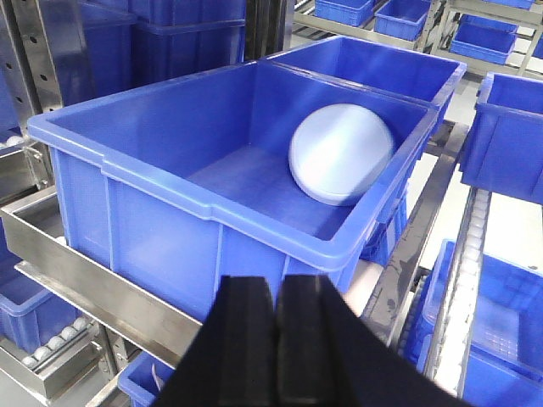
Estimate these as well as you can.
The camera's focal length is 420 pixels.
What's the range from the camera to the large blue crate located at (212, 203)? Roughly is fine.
34 cm
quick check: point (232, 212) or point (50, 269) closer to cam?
point (232, 212)
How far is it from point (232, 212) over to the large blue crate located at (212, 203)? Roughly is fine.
2 cm
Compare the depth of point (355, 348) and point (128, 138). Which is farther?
point (128, 138)
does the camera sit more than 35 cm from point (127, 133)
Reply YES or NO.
YES
